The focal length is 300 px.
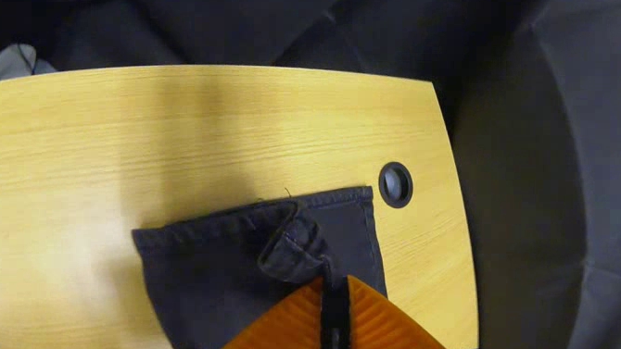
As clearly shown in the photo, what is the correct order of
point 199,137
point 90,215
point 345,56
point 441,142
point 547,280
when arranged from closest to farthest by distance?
1. point 90,215
2. point 199,137
3. point 547,280
4. point 441,142
5. point 345,56

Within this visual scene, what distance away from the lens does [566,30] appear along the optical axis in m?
0.185

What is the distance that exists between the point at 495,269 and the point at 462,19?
0.463 metres

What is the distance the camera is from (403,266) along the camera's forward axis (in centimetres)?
30.7

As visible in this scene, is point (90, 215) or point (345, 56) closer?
point (90, 215)

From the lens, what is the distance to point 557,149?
23.8 centimetres

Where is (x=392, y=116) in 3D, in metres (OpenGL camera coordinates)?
(0.096, 0.078, -0.332)

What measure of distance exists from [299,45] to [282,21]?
8.9 centimetres

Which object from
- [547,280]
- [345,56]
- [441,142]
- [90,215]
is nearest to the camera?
[90,215]

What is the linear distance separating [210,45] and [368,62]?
0.377 meters

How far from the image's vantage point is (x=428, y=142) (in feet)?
1.203

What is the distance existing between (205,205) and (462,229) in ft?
1.159

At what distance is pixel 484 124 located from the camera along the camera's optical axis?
1.099ft

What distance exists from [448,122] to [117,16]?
772mm

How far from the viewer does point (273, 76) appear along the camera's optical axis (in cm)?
25.1

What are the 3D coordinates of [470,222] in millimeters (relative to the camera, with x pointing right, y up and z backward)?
(238, -85, -394)

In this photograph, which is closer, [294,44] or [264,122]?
[264,122]

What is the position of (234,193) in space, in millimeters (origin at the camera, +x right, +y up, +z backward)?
(-57, -16, -219)

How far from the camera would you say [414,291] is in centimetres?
31.2

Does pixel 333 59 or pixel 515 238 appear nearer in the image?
pixel 515 238

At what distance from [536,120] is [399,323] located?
0.988ft

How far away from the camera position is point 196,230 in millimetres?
188

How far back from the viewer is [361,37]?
55.2 cm
